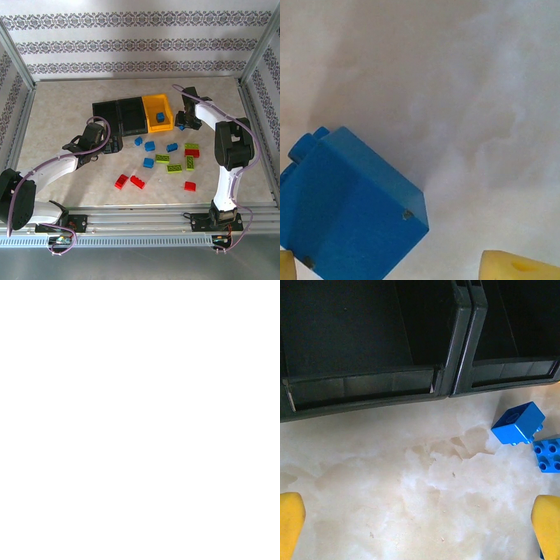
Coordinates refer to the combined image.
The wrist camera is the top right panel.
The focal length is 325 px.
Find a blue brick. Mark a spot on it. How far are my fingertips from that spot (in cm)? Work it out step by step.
Where the fingertips would meet: at (388, 266), depth ≈ 9.3 cm
Blue brick: at (341, 210), depth ≈ 9.0 cm
Ahead = object depth − fingertip depth = 9.0 − 9.3 = -0.3 cm
Right of the fingertips ≈ -1.3 cm
Down from the fingertips ≈ -1.7 cm
Total distance = √(ahead² + right² + down²) = √((-0.3)² + (-1.3)² + (-1.7)²) = 2.2 cm
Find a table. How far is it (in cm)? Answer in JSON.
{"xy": [518, 66], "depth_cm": 11.0}
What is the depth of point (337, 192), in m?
0.089
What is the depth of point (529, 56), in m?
0.109
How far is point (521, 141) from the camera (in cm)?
11.4
